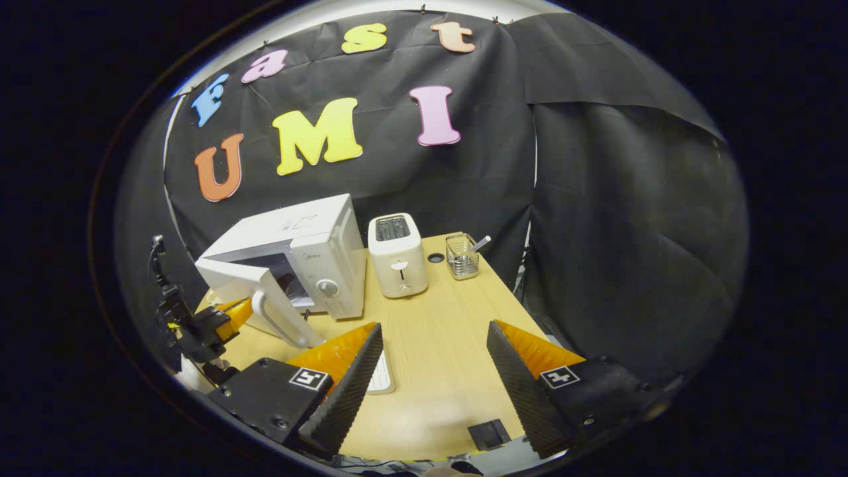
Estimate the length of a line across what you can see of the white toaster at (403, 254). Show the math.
Actual size ≈ 12.2 cm
Edge pixels: (370, 260), (422, 251)
Apparent size = sqrt((422 - 370)^2 + (260 - 251)^2) = 53 px
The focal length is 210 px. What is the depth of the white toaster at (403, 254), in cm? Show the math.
Depth = focal length * actual size / apparent size = 210 * 12.2 / 53 = 48.3 cm
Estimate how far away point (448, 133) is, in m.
0.732
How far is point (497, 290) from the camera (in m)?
0.512
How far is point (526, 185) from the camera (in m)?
0.874
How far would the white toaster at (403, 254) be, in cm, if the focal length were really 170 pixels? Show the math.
Depth = focal length * actual size / apparent size = 170 * 12.2 / 53 = 39.1 cm
